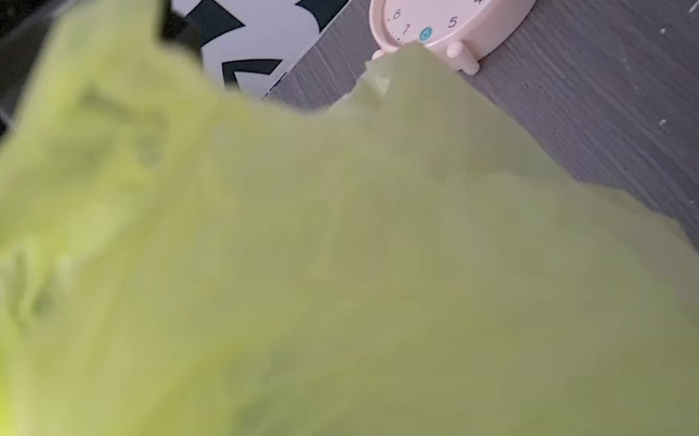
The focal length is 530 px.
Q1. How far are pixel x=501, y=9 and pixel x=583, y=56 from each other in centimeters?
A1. 6

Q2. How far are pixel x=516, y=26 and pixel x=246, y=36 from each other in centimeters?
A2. 30

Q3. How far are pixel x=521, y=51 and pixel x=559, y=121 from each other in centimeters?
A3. 6

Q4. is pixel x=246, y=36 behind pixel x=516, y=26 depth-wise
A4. yep

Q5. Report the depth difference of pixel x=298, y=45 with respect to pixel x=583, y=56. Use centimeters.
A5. 25

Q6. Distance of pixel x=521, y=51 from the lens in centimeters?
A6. 44

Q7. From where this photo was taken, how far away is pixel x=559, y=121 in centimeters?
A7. 40

